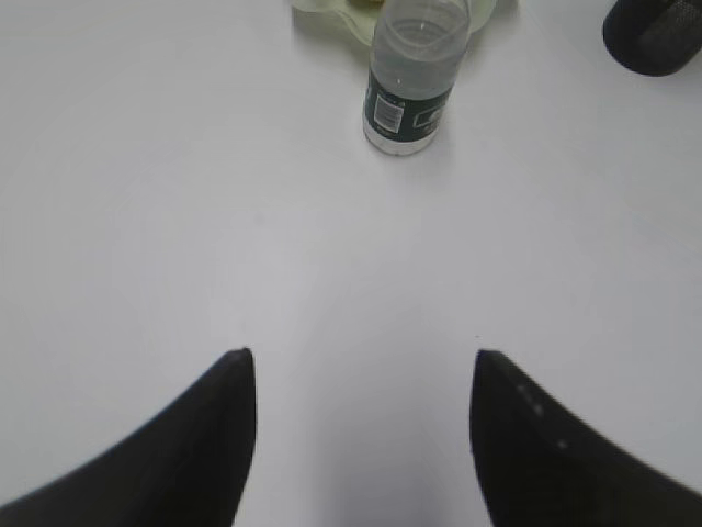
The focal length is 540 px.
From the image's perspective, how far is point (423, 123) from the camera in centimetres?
37.3

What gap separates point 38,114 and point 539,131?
1.278 feet

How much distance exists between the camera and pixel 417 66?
323mm

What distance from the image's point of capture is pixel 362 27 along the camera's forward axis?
43.1cm

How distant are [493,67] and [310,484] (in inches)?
13.69

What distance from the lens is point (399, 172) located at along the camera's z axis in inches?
16.31

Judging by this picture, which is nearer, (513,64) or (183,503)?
(183,503)

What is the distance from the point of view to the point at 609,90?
448mm

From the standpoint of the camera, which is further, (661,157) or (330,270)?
(661,157)

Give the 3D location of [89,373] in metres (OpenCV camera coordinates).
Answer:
(-0.170, 0.085, 0.354)

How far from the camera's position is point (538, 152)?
0.426m

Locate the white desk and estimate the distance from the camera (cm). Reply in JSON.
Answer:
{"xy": [166, 198], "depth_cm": 39.9}

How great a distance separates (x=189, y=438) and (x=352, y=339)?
0.952ft

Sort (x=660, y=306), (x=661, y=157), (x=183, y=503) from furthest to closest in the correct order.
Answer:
(x=661, y=157) > (x=660, y=306) > (x=183, y=503)

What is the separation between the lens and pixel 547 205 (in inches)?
16.14

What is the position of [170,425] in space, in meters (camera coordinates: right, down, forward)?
(-0.029, 0.029, 0.086)

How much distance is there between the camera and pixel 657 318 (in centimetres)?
38.3

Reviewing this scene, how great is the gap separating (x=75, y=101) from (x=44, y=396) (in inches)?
8.75
